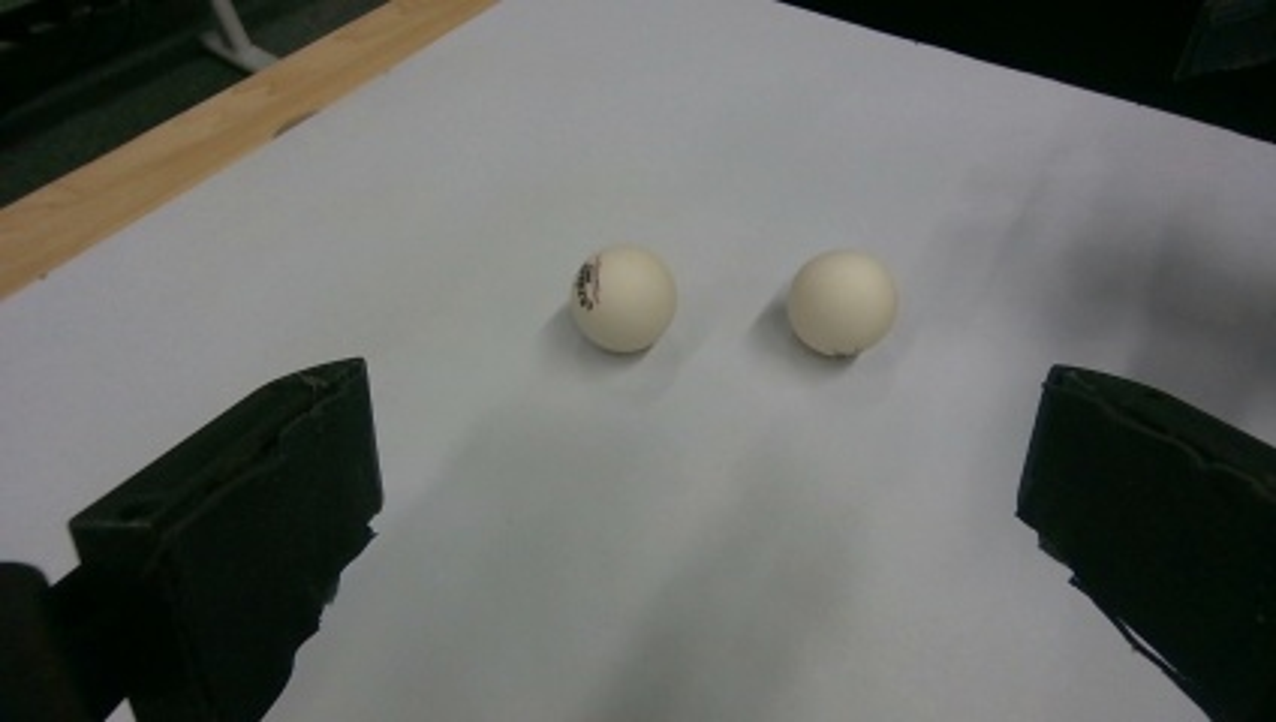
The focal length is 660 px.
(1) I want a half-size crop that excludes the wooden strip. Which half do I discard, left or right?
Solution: left
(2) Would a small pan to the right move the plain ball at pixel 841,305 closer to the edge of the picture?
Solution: no
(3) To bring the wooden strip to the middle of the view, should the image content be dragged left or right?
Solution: right
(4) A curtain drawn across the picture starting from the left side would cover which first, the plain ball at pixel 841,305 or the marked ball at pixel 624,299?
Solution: the marked ball
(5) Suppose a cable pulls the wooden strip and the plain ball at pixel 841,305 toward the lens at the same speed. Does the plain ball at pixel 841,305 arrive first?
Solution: yes
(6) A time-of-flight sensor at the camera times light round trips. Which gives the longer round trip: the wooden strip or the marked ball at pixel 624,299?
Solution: the wooden strip
